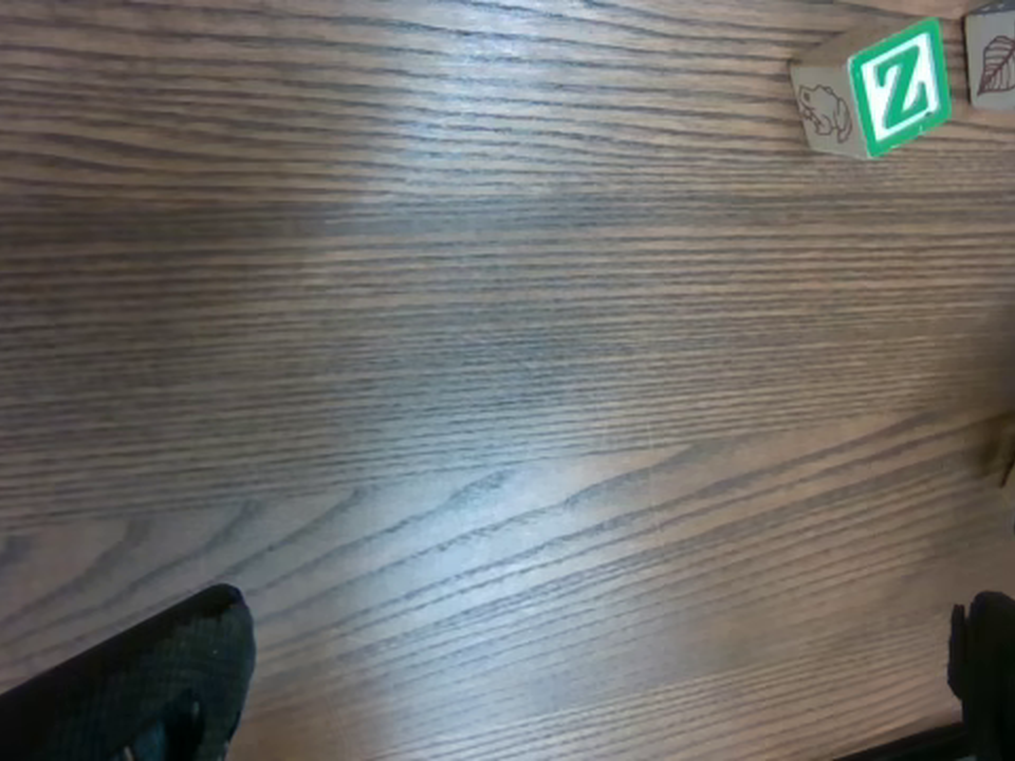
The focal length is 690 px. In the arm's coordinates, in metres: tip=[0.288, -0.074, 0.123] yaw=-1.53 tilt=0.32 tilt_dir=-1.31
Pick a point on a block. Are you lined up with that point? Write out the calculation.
Block: at (872, 81)
Where the gripper would land: (465, 334)
Gap right in the picture ≈ 0.113 m
Gap up in the picture ≈ 0.073 m
Picture right, in the arm's axes = (cos(yaw), sin(yaw)) = (cos(-1.53), sin(-1.53)) = (0.041, -0.999)
Picture up, in the arm's axes = (-sin(yaw), cos(yaw)) = (0.999, 0.041)
Move = gap right × picture right + gap up × picture up = 0.113 × (0.041, -0.999) + 0.073 × (0.999, 0.041) = (0.078, -0.110) m
Target = tip + move = (0.288, -0.074) + (0.078, -0.110) = (0.366, -0.184) m
Length of the move = √(0.078² + (-0.110)²) = 0.135 m
Lined up (within 0.02 m)? 0.135 ≥ 0.02, so no
